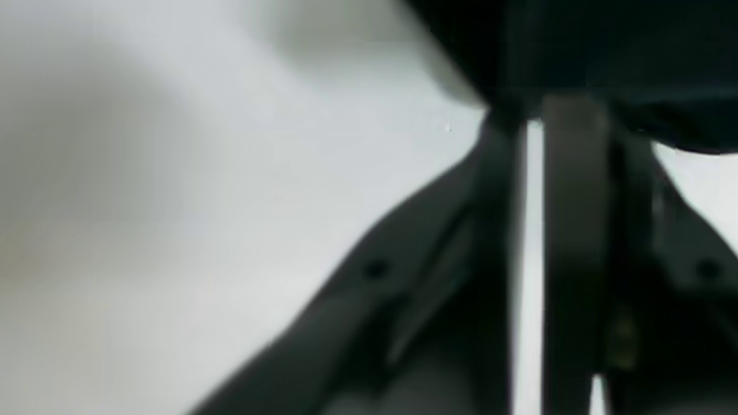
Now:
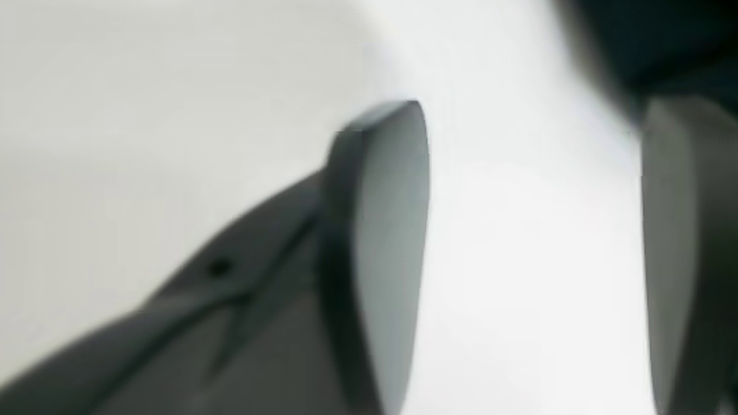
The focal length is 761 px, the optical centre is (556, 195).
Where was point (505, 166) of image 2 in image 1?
out of view
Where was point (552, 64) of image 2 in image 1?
hidden
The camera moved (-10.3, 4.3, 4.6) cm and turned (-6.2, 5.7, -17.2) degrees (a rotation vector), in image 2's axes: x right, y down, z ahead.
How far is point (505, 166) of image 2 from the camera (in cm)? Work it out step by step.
In image 1: out of view, so can't triangulate
Estimated depth ≈ 17.3 cm
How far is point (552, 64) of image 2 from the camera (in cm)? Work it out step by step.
In image 1: hidden, so can't triangulate
Estimated depth ≈ 17.9 cm
